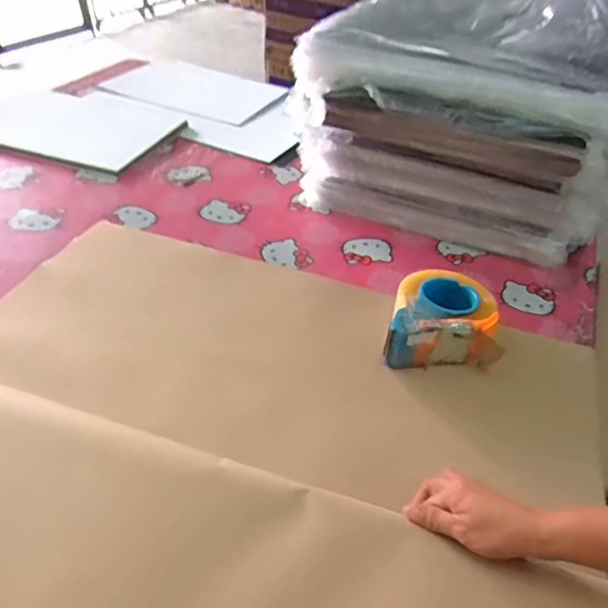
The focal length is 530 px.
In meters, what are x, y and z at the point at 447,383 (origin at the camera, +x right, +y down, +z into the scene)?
(0.183, 0.102, 0.651)

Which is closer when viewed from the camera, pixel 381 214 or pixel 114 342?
pixel 114 342

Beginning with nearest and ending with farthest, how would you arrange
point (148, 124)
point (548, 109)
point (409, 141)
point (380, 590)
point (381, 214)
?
point (380, 590) < point (548, 109) < point (409, 141) < point (381, 214) < point (148, 124)

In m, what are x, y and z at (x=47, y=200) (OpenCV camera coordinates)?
(-0.423, -0.168, 0.923)

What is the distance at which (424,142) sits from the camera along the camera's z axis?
0.800m

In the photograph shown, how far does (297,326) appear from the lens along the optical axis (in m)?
0.671

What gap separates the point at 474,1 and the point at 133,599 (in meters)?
1.001

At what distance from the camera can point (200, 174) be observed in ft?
3.306

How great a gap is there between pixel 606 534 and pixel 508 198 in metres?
0.551

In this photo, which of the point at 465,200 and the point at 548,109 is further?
the point at 465,200

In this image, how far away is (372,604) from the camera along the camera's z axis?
1.306 ft

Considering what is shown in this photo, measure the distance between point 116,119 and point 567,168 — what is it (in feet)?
2.948

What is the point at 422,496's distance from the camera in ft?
1.556

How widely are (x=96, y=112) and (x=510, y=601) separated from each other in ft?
3.898

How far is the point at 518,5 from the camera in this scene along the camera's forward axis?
0.922 metres

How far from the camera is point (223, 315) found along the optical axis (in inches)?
27.36

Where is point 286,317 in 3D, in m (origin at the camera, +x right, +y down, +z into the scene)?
(-0.021, 0.019, 0.675)

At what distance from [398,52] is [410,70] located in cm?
5.6

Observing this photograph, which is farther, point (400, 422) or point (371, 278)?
point (371, 278)

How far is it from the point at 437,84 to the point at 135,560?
2.333 ft

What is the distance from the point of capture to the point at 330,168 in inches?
35.50

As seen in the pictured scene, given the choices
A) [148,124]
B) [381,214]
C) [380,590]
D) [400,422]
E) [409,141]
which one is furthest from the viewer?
[148,124]

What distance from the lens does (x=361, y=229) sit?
882mm
